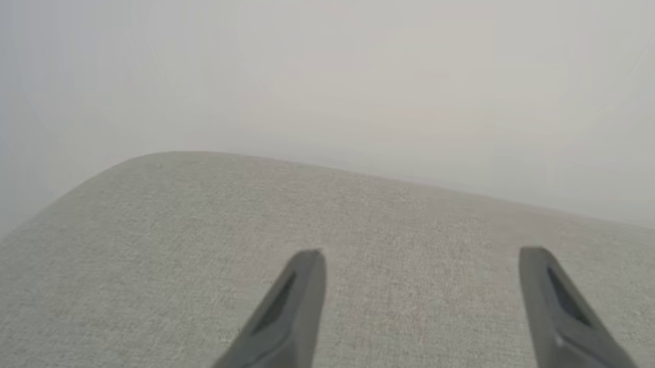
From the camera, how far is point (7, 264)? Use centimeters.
36.1 cm
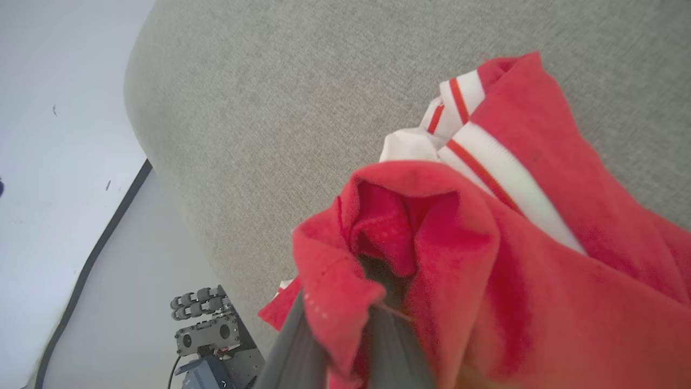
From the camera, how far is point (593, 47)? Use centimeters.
11.6 cm
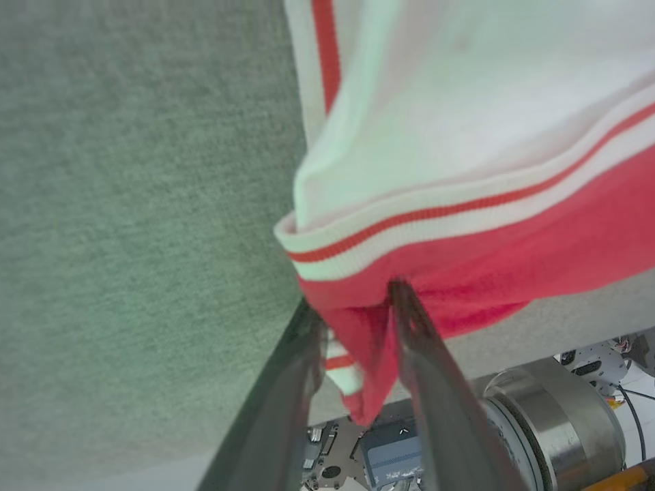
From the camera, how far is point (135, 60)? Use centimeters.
7.2 cm
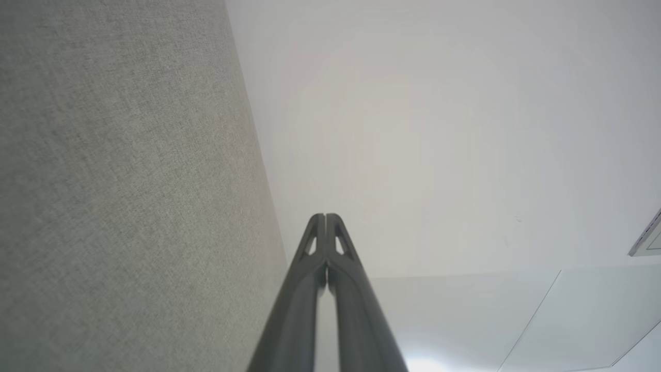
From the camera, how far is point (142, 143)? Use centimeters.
16.9 cm
